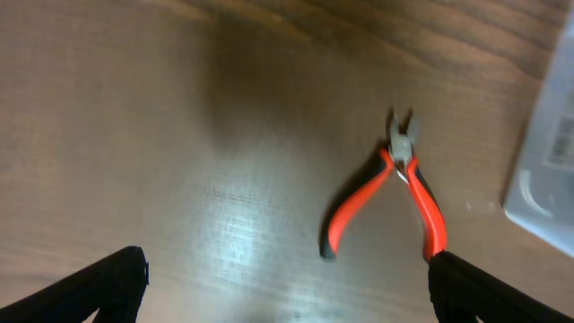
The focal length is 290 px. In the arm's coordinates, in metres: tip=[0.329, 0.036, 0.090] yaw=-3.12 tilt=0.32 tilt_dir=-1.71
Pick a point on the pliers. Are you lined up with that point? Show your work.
Pliers: at (395, 156)
Going straight down, the gripper lands at: (279, 190)
Offset right in the image: about 0.075 m
Offset up in the image: about 0.024 m
Image right, in the arm's axes = (cos(yaw), sin(yaw)) = (cos(-3.12), sin(-3.12)) = (-1.000, -0.022)
Image up, in the arm's axes = (-sin(yaw), cos(yaw)) = (0.022, -1.000)
Move = offset right * image right + offset up * image up = 0.075 * (-1.000, -0.022) + 0.024 * (0.022, -1.000) = (-0.074, -0.026) m
New position = tip + move = (0.329, 0.036) + (-0.074, -0.026) = (0.255, 0.010) m
Distance to move = sqrt((-0.074)^2 + (-0.026)^2) = 0.078 m
Lined up (within 0.02 m)? 0.078 >= 0.02, so no
